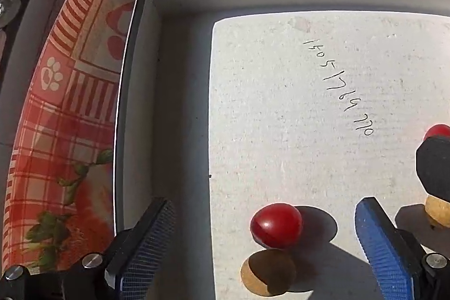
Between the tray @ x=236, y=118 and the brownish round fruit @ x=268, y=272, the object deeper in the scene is the tray.
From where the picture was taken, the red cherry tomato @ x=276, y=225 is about 13 centimeters away.
